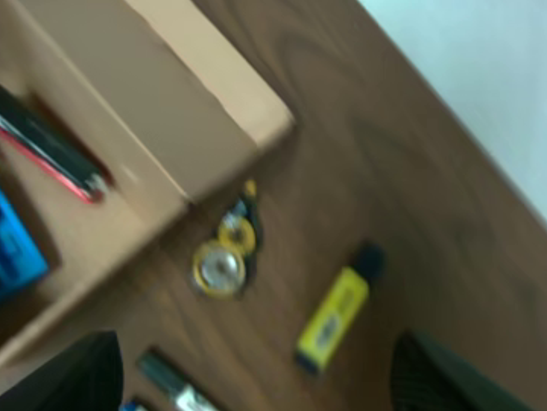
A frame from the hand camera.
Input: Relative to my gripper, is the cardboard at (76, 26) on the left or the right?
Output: Left
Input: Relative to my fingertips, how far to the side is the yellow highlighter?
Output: 5.3 cm to the right
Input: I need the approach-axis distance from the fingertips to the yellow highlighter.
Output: 22.6 cm
